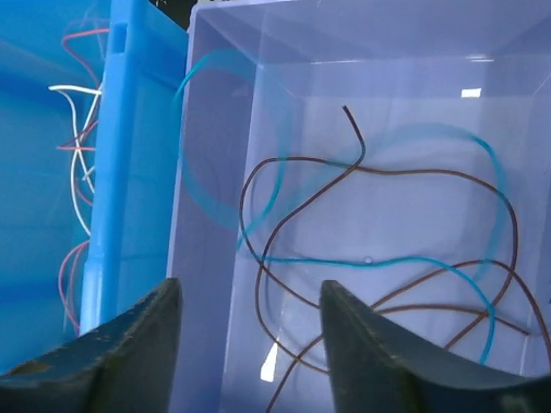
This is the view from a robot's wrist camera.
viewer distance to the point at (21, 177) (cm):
27.5
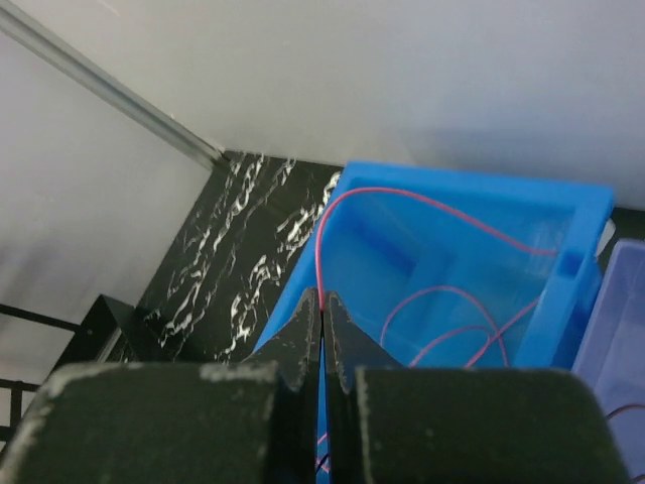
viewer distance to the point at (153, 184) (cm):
62.0
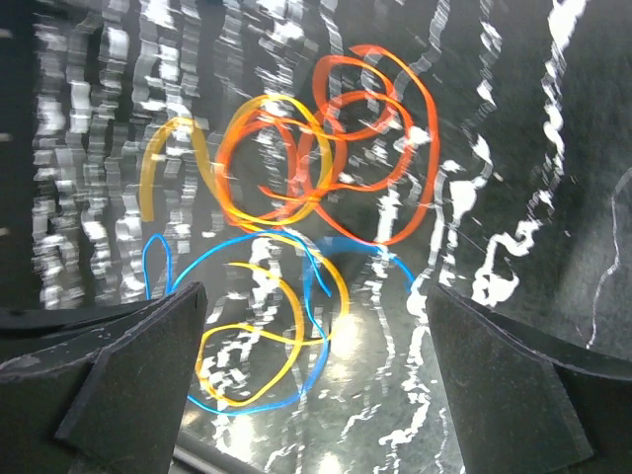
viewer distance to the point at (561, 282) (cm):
22.4
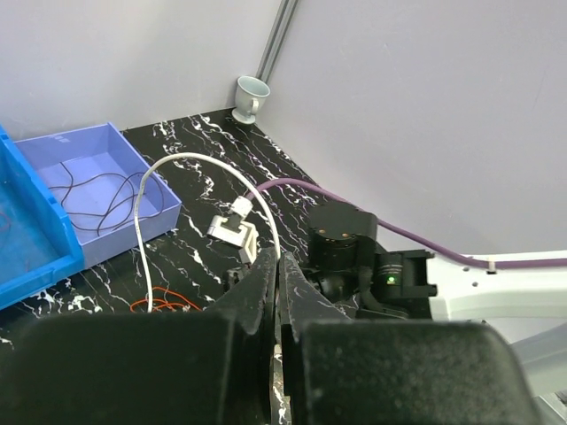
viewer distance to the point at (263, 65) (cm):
89.5
